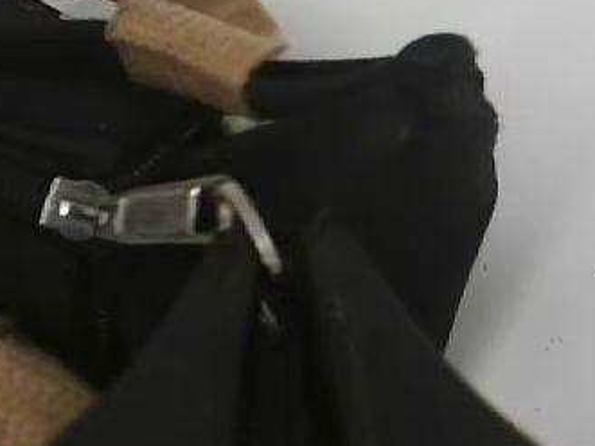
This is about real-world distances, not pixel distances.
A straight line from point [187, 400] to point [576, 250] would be 245 mm long.
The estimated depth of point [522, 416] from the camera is 297 mm.
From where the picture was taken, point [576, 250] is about 302 mm away.
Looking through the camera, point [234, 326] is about 93 mm away.
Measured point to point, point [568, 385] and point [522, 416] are 18 mm apart.
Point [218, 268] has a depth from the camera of 104 mm.
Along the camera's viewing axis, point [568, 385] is 296 mm out.
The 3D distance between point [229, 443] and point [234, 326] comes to 20 mm.
